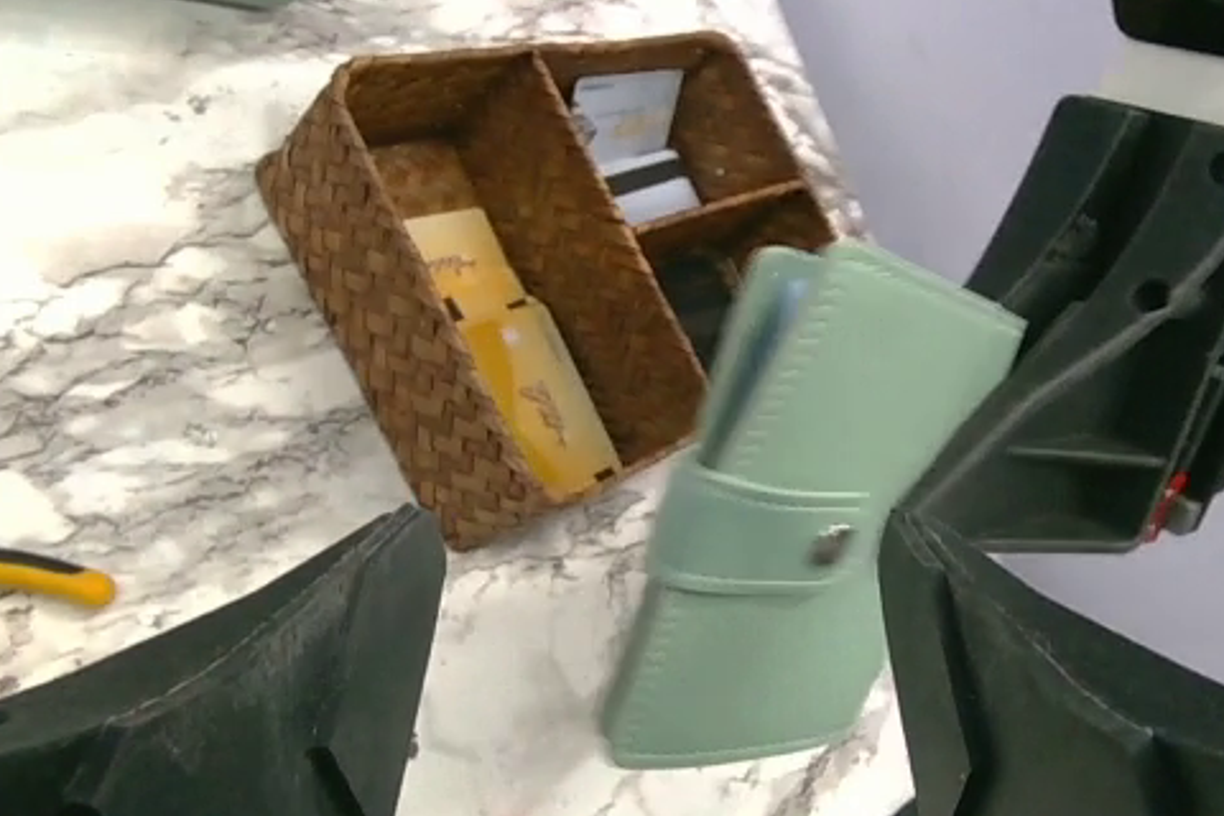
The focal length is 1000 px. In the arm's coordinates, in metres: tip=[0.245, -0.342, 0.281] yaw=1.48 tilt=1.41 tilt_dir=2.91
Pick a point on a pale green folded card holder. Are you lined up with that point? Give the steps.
Pale green folded card holder: at (786, 529)
Going straight down, the gripper lands at: (159, 754)
Error right in the image: about 0.035 m
Error up in the image: about 0.012 m
Image right, in the arm's axes = (cos(yaw), sin(yaw)) = (cos(1.48), sin(1.48)) = (0.091, 0.996)
Image up, in the arm's axes = (-sin(yaw), cos(yaw)) = (-0.996, 0.091)
Move = error right * image right + error up * image up = 0.035 * (0.091, 0.996) + 0.012 * (-0.996, 0.091) = (-0.009, 0.036) m
New position = tip + move = (0.245, -0.342) + (-0.009, 0.036) = (0.236, -0.306) m
Length of the move = sqrt((-0.009)^2 + 0.036^2) = 0.037 m
Lined up (within 0.02 m)? 0.037 >= 0.02, so no
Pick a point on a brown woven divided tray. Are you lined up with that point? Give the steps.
Brown woven divided tray: at (404, 335)
Going straight down, the gripper lands at: (159, 754)
Error right in the image: about 0.039 m
Error up in the image: about 0.152 m
Image right, in the arm's axes = (cos(yaw), sin(yaw)) = (cos(1.48), sin(1.48)) = (0.091, 0.996)
Image up, in the arm's axes = (-sin(yaw), cos(yaw)) = (-0.996, 0.091)
Move = error right * image right + error up * image up = 0.039 * (0.091, 0.996) + 0.152 * (-0.996, 0.091) = (-0.148, 0.053) m
New position = tip + move = (0.245, -0.342) + (-0.148, 0.053) = (0.097, -0.289) m
Length of the move = sqrt((-0.148)^2 + 0.053^2) = 0.157 m
Lined up (within 0.02 m)? 0.157 >= 0.02, so no
